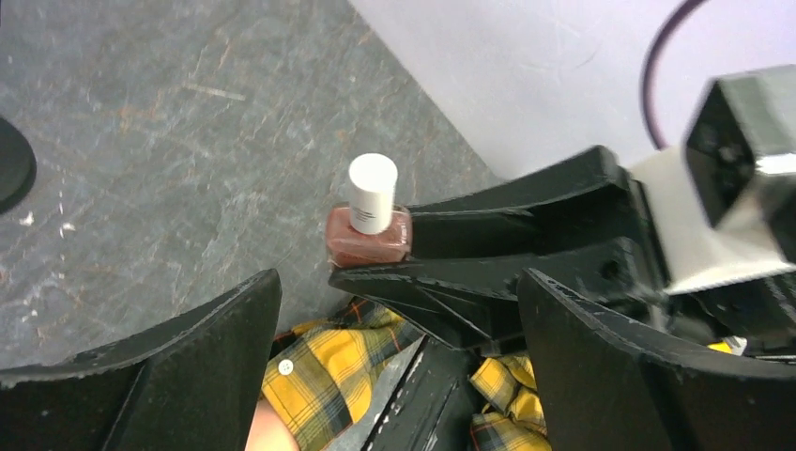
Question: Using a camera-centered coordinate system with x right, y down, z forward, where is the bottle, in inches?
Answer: (-0.5, 0.0, 6.0)

